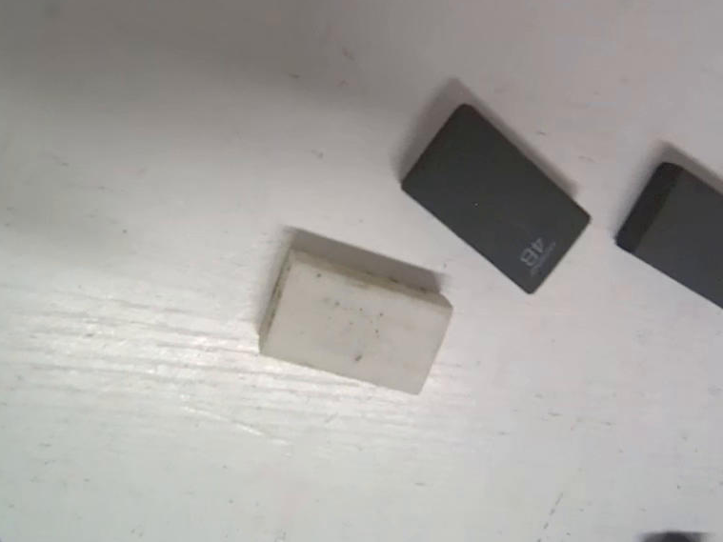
Q: Across, is the white eraser at <357, 325> bigger than 0.04 metres? True or false?
A: false
Q: how wide would u say the dark eraser at <478, 186> is
Give it in meters. Leave out the unit.
A: 0.025
Q: Check the length of the dark eraser at <478, 186>. Give it in meters. Leave out the unit.
A: 0.045
Q: How long is it, the white eraser at <357, 325> in meters? Leave out the unit.
A: 0.045
